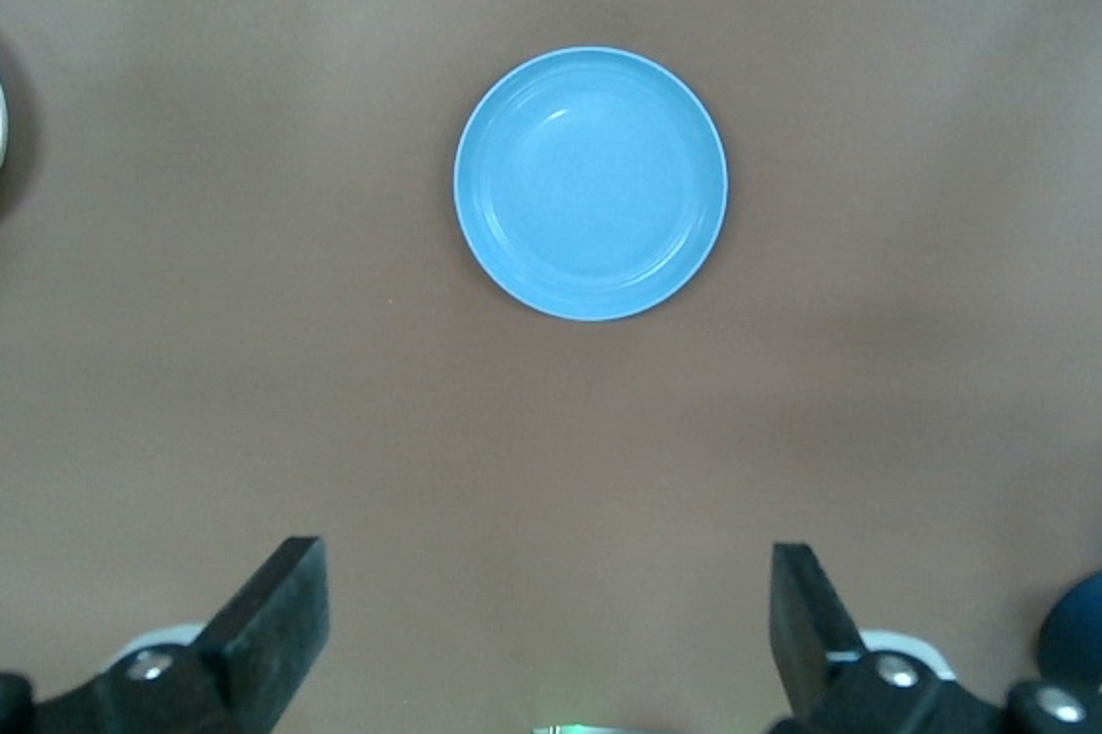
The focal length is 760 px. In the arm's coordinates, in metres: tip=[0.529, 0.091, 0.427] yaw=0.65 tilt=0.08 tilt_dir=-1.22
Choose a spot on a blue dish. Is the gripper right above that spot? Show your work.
Blue dish: pixel (592, 183)
Spot straight below the gripper: (599, 256)
Gap right in the picture ~ -0.005 m
Gap up in the picture ~ 0.056 m
Picture right, in the arm's axes = (cos(yaw), sin(yaw)) = (cos(0.65), sin(0.65)) = (0.796, 0.605)
Picture up, in the arm's axes = (-sin(yaw), cos(yaw)) = (-0.605, 0.796)
Move = gap right * picture right + gap up * picture up = -0.005 * (0.796, 0.605) + 0.056 * (-0.605, 0.796) = (-0.038, 0.042) m
New position = tip + move = (0.529, 0.091) + (-0.038, 0.042) = (0.491, 0.133) m
Distance to move = sqrt((-0.038)**2 + 0.042**2) = 0.057 m
Lined up (within 0.02 m)? 0.057 >= 0.02, so no
